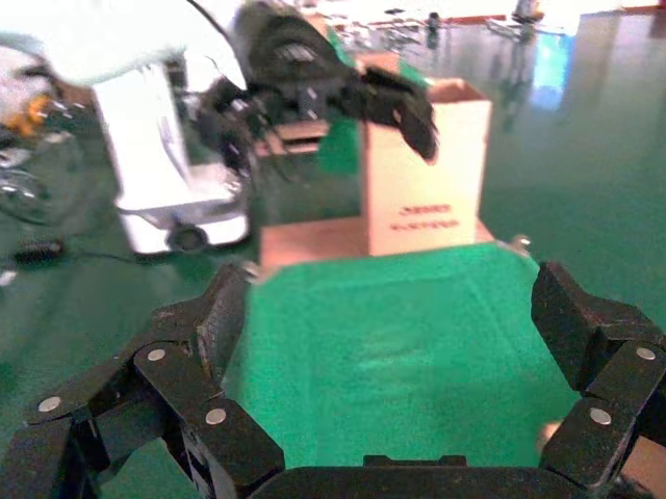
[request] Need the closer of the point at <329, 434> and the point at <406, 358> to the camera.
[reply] The point at <329, 434>
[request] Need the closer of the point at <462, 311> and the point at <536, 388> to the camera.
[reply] The point at <536, 388>
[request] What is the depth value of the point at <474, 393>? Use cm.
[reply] About 64.9 centimeters
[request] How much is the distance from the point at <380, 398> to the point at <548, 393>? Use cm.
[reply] About 24.5 centimeters
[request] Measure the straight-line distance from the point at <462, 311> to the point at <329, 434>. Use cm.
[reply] About 32.6 centimeters
